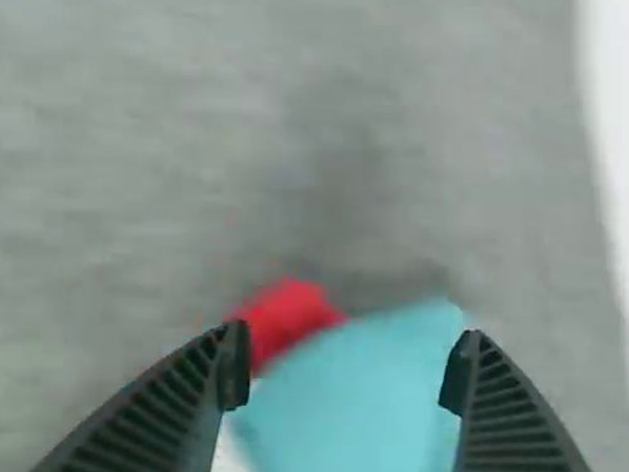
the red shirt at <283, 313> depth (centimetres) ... 29
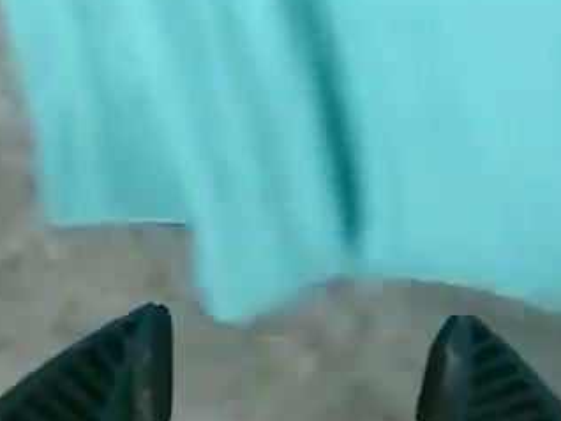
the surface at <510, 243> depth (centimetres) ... 17
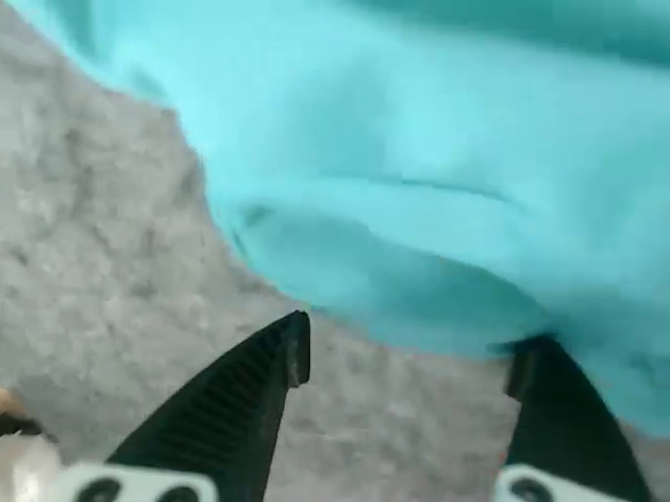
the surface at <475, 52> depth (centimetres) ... 9
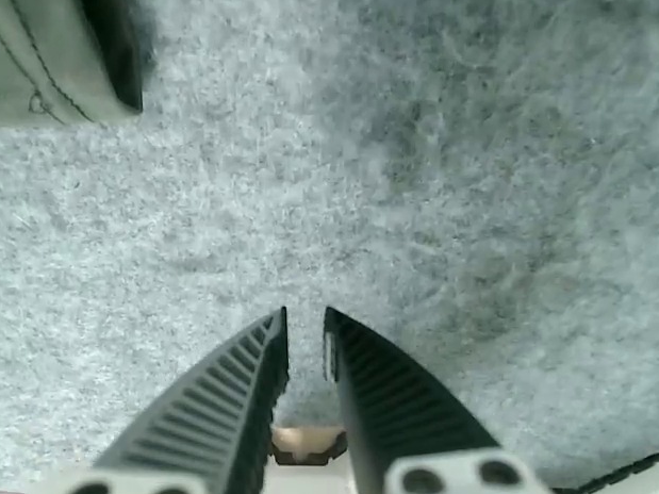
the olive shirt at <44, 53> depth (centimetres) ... 10
